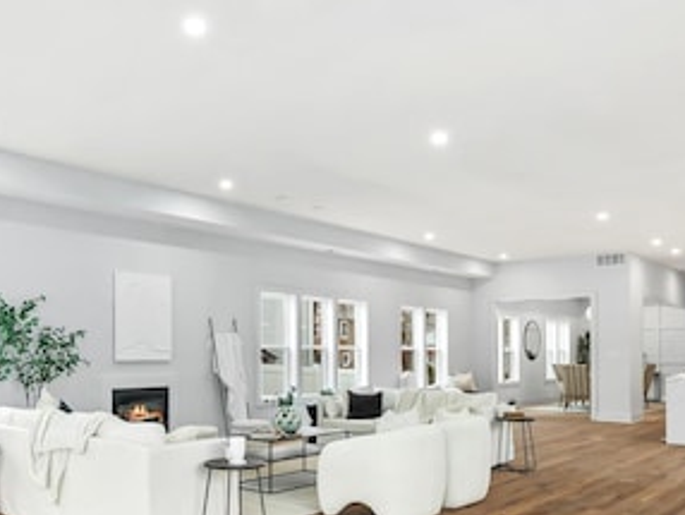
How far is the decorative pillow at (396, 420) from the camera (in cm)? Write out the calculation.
Endpoints: (376, 426), (422, 417)
True size ≈ 38.1 cm
Apparent size = √((422 − 376)² + (426 − 417)²) = 47 px
Focal length ≈ 720 px
Depth = focal length × true size / apparent size = 720 × 38.1 / 47 = 583.7 cm
